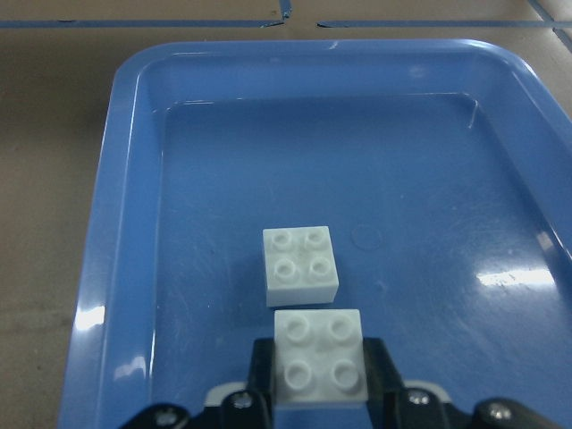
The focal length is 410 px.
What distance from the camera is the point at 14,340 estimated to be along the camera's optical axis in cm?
18.0

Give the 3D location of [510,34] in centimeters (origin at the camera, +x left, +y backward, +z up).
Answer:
(-19.2, -35.9, 15.5)

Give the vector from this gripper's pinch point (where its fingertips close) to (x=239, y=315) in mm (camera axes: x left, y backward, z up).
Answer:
(35, -33, 12)

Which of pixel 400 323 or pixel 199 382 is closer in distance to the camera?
pixel 199 382

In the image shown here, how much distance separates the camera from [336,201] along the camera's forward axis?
0.772ft

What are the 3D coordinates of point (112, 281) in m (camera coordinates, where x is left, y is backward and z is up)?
(0.073, -0.168, -0.029)

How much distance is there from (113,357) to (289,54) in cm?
20.2

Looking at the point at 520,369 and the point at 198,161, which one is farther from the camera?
the point at 198,161

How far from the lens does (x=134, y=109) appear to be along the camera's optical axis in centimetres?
22.6

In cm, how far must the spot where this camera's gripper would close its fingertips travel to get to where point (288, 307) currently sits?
4.0

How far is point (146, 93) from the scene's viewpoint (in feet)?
0.81

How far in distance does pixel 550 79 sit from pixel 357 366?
30.0 centimetres

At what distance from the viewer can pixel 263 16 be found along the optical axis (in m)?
0.35

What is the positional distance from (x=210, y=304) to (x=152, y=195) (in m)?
0.07

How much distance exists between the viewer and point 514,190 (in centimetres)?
24.9

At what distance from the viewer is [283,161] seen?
0.25 m

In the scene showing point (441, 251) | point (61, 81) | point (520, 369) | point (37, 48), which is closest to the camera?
point (520, 369)

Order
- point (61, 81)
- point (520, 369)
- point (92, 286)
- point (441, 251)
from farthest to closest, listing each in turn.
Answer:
point (61, 81) → point (441, 251) → point (520, 369) → point (92, 286)

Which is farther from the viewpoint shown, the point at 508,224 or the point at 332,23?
the point at 332,23

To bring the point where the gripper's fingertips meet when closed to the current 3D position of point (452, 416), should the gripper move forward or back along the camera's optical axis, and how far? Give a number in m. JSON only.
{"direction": "back", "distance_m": 0.050}

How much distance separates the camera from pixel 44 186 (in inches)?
9.05

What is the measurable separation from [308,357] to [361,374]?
0.02m

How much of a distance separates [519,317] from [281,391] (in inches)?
5.17

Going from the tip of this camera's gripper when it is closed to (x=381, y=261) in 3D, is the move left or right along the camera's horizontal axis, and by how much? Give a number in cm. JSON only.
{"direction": "right", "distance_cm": 3.6}

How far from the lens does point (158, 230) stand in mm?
217

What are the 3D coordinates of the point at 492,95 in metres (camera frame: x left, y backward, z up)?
(-0.139, -0.285, 0.081)

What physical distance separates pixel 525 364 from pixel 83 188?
24.2 centimetres
